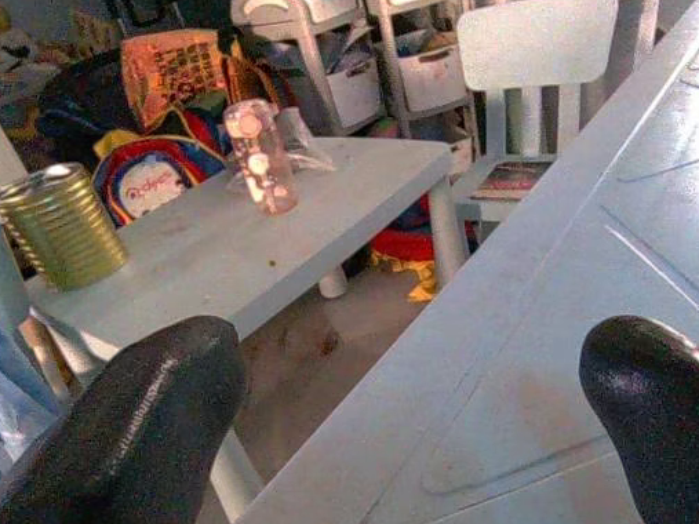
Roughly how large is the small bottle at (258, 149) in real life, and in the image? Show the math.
Actual size ≈ 18.5 cm
Edge pixels: (245, 101), (277, 213)
Size in the image = √((277 - 245)² + (213 - 101)²) = 116 px
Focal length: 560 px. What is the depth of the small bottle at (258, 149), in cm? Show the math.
Depth = focal length × actual size / size in the image = 560 × 18.5 / 116 = 89.3 cm
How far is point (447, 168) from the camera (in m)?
1.051
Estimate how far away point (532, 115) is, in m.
1.315
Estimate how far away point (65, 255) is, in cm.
89.7
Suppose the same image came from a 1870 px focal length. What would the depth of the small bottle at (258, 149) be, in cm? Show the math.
Depth = focal length × actual size / size in the image = 1870 × 18.5 / 116 = 298.2 cm
